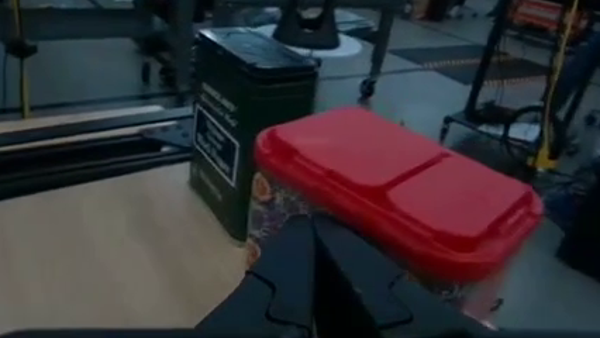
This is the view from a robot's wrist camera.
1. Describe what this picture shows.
A black gripper points at a container with a bright lid, with a dark tin with white lettering beside it on a light wooden surface and a dim workshop-like room behind.
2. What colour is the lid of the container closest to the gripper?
The lid is red.
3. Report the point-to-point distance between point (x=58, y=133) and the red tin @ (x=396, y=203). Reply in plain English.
The distance of point (x=58, y=133) from the red tin @ (x=396, y=203) is about 53 centimeters.
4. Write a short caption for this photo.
A robot gripper reaches towards a lidded container standing by a tall tin on a wooden surface.
